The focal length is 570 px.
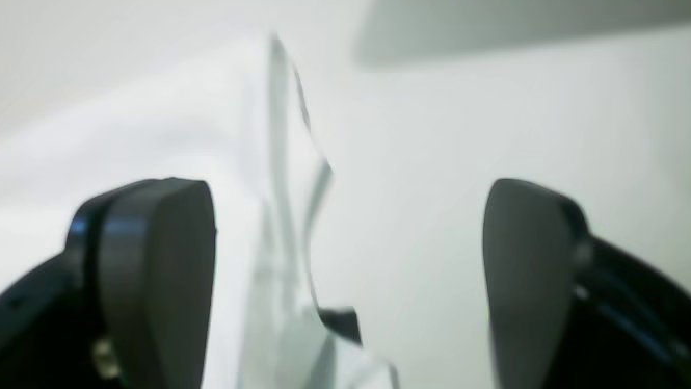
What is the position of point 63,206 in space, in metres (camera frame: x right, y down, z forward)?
(-0.101, 0.005, 0.211)

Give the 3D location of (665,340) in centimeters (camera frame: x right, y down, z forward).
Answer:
(3.7, 1.7, 6.3)

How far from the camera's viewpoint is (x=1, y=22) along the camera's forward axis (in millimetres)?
228

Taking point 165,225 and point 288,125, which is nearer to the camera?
point 165,225

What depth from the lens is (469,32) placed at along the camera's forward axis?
22.4cm

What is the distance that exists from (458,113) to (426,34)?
0.111 feet

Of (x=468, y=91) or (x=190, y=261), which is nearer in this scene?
(x=190, y=261)

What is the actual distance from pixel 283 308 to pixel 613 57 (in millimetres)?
157

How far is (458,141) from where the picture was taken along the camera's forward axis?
0.702ft

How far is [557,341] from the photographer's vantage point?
77 millimetres

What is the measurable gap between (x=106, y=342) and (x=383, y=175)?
14.2 centimetres

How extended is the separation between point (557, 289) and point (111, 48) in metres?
0.200

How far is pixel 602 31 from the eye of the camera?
22.3 cm

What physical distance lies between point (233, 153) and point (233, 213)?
0.093ft

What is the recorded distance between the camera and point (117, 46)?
22.5 cm

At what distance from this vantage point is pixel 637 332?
2.59 inches

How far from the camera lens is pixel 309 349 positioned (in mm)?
186

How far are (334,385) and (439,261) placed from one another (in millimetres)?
58

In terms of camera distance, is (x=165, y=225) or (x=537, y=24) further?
(x=537, y=24)

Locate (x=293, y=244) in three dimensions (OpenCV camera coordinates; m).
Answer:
(-0.018, 0.018, 0.206)

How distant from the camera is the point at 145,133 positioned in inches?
8.51
